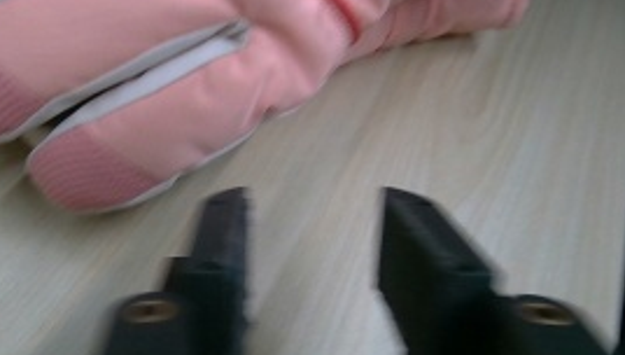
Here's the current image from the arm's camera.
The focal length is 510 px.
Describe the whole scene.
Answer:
A soft pink padded item with pale edging lies across the top of a light, wood-grained surface. Two blurry dark gripper fingers reach in from the bottom of the view, with nothing held between them.
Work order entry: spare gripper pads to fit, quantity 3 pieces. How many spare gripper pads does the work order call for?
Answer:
The work order calls for 3 pieces.
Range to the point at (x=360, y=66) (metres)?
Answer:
Somewhere near 0.198 metres.
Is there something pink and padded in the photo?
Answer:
Yes, there is a pink, padded item in the photo.
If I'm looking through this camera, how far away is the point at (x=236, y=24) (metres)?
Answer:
The point at (x=236, y=24) sits about 0.116 metres away.
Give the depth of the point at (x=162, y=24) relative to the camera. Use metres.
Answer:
The camera is 0.108 metres from the point at (x=162, y=24).
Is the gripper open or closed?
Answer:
It is open.
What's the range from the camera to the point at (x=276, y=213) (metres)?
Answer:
Around 0.155 metres.
